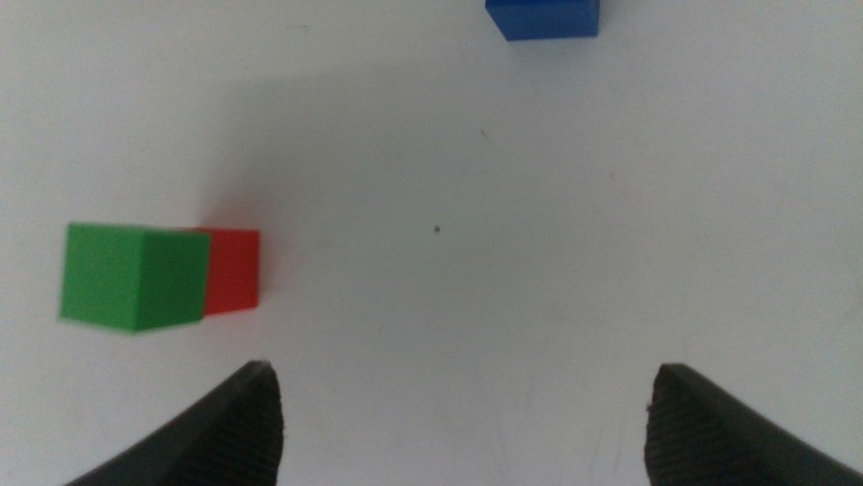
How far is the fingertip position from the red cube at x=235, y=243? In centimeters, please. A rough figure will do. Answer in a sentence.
The distance separating the red cube at x=235, y=243 from the fingertips is 27 centimeters.
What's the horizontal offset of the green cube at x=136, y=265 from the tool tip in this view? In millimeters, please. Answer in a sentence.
The side offset from the fingertips to the green cube at x=136, y=265 works out to 140 millimeters left.
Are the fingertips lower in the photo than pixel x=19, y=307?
Yes.
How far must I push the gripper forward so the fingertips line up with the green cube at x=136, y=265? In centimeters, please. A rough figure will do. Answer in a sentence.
The green cube at x=136, y=265 lies ahead of the gripper tips, along the gripper axis, by 15 centimeters.
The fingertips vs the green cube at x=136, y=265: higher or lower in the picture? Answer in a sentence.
The fingertips are lower in the picture.
